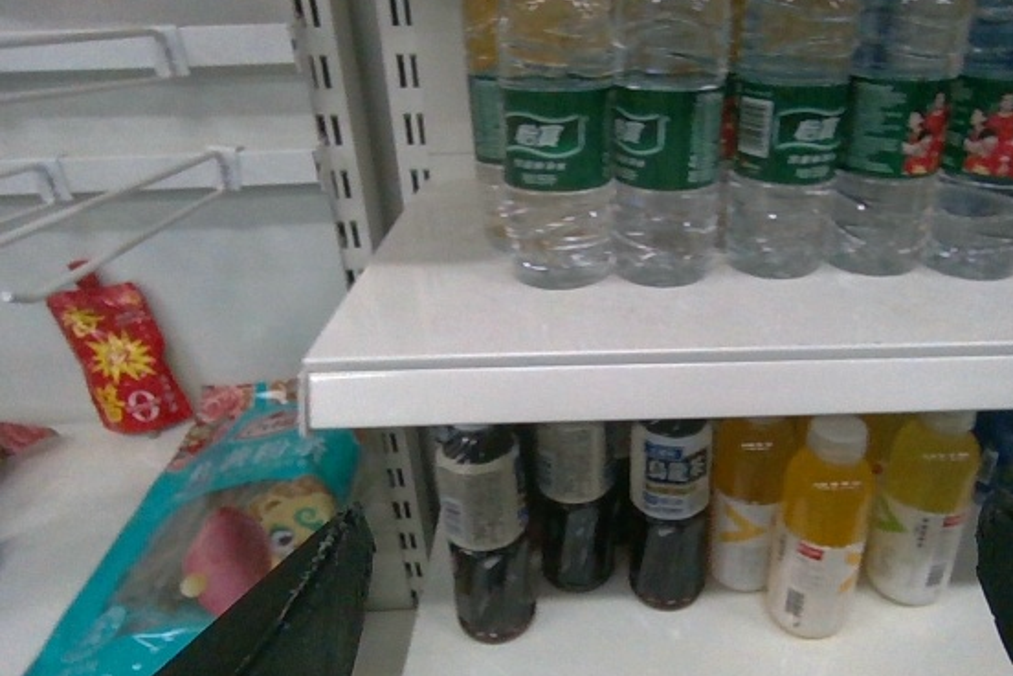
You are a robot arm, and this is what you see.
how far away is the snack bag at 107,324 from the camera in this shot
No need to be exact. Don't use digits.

Seven hundred fifteen millimetres

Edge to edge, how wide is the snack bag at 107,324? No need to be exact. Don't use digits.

Eighty-eight millimetres

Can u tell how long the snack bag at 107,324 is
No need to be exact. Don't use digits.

One hundred sixty-two millimetres

